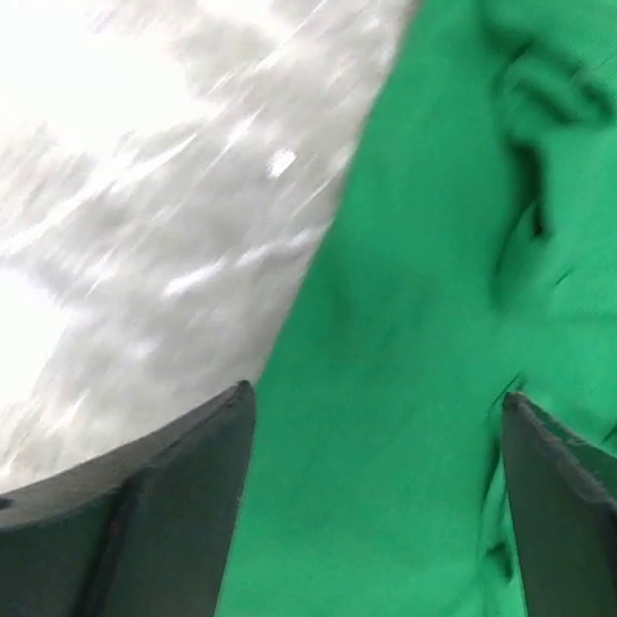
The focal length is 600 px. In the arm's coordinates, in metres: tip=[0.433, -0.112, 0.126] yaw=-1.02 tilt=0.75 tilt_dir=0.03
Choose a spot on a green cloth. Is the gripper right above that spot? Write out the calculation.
Green cloth: pixel (567, 227)
Going straight down, the gripper lands at: (274, 311)
Offset right in the picture ~ 0.107 m
Offset up in the picture ~ 0.036 m
Picture right, in the arm's axes = (cos(yaw), sin(yaw)) = (cos(-1.02), sin(-1.02)) = (0.523, -0.852)
Picture up, in the arm's axes = (-sin(yaw), cos(yaw)) = (0.852, 0.523)
Move = offset right * picture right + offset up * picture up = 0.107 * (0.523, -0.852) + 0.036 * (0.852, 0.523) = (0.087, -0.072) m
Target = tip + move = (0.433, -0.112) + (0.087, -0.072) = (0.520, -0.184) m
Distance to move = sqrt(0.087**2 + (-0.072)**2) = 0.113 m
Lined up (within 0.02 m)? 0.113 >= 0.02, so no
